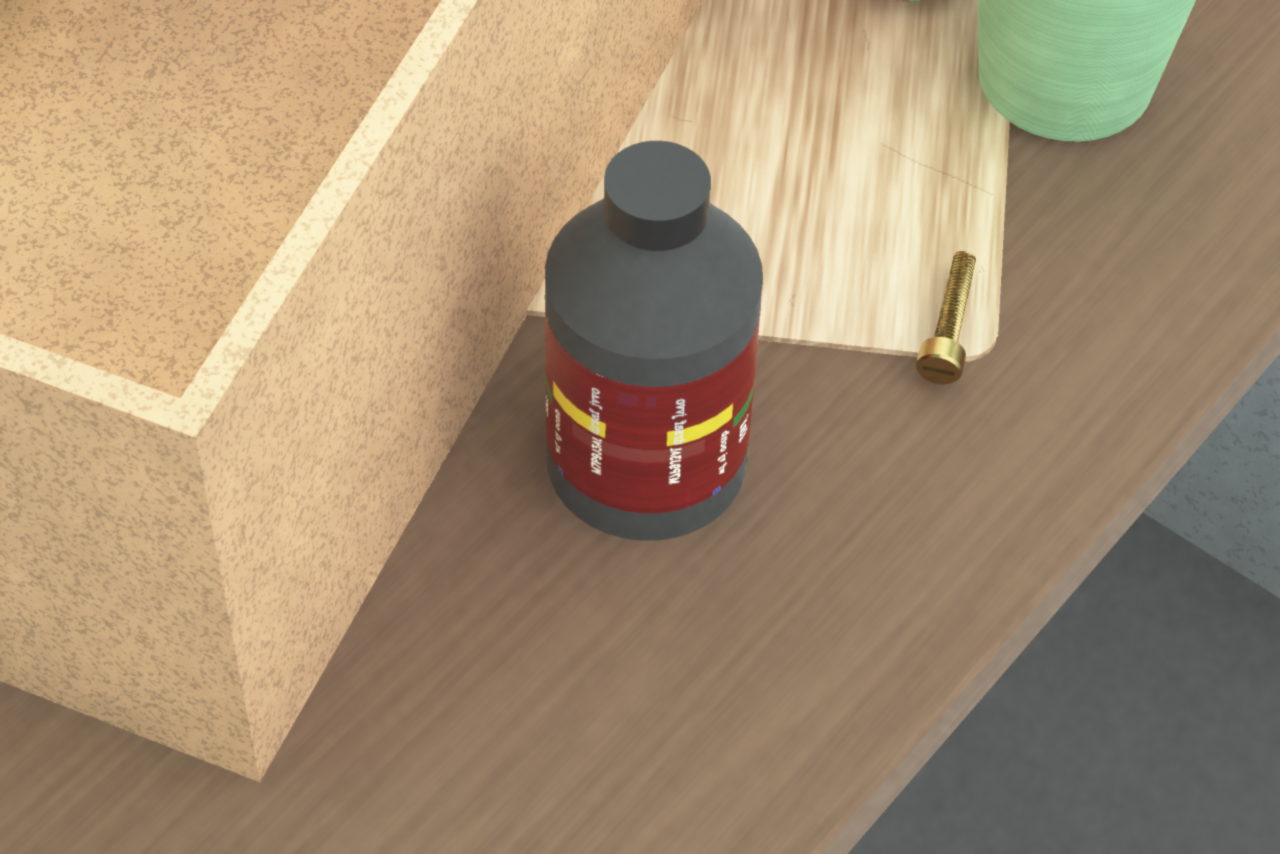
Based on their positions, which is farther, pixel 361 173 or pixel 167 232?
pixel 167 232

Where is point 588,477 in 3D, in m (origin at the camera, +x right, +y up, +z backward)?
(-0.016, -0.015, -0.828)

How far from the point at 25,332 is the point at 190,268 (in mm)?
58

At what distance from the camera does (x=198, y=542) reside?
0.69m

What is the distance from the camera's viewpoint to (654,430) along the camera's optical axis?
0.80 meters

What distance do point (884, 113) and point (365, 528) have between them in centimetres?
26.2

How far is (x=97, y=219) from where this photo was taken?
915 millimetres

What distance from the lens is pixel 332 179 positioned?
0.70 m

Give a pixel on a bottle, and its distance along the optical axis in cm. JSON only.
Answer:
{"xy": [651, 349], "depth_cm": 77.0}

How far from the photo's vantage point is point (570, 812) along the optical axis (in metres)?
0.79

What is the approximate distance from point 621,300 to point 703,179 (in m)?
0.04

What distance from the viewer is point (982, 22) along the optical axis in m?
0.93

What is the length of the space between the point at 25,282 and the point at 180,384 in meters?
0.07

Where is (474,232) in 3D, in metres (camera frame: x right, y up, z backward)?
(-0.050, 0.058, -0.813)

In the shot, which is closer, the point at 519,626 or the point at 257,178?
the point at 519,626

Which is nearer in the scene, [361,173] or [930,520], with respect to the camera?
[361,173]

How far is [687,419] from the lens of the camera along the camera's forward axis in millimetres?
797

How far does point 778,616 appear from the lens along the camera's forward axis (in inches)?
32.65
